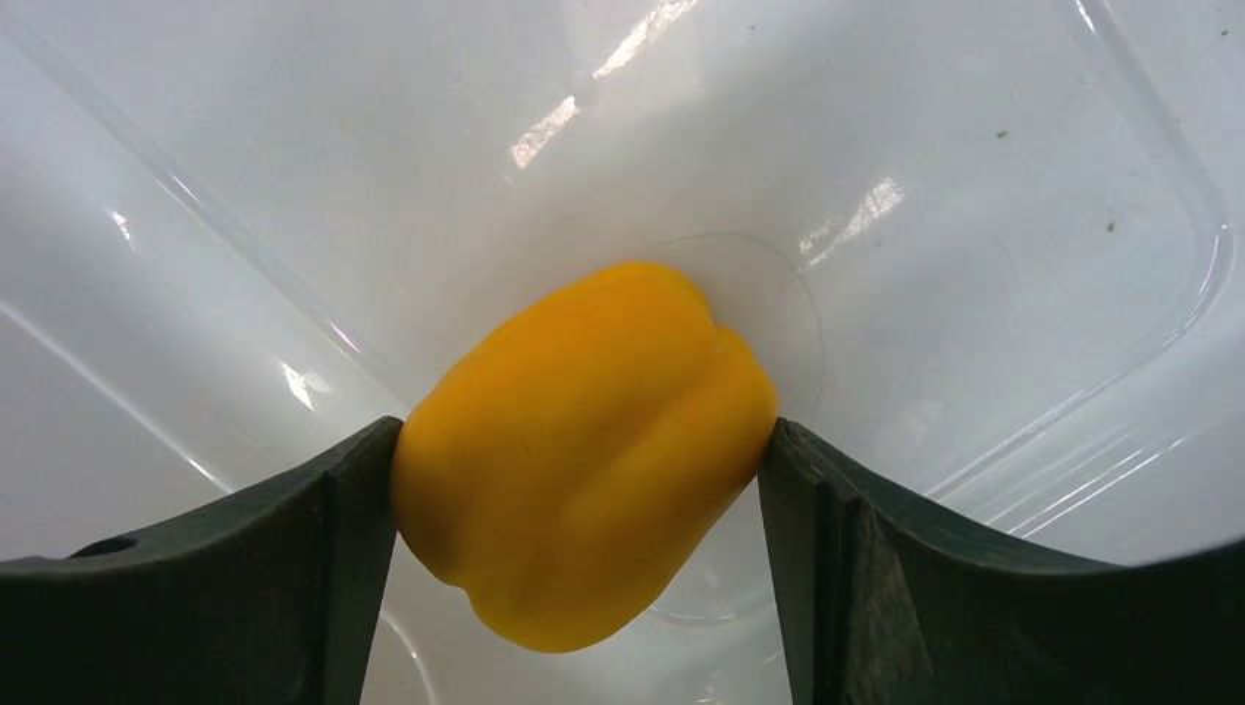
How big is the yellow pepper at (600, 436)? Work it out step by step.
Physical size ≈ 7.5 cm
Opposite edges: (453, 584), (714, 322)
Size in pixels = √((714 - 453)² + (584 - 322)²) = 370 px
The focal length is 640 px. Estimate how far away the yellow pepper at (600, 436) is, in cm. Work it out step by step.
Distance from the camera = focal length · physical size / size in pixels = 640 · 7.5 / 370 = 13.0 cm
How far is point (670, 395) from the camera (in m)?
0.126
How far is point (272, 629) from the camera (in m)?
0.086
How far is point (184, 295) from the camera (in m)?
0.190
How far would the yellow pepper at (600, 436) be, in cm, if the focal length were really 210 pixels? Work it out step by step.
Distance from the camera = focal length · physical size / size in pixels = 210 · 7.5 / 370 = 4.3 cm
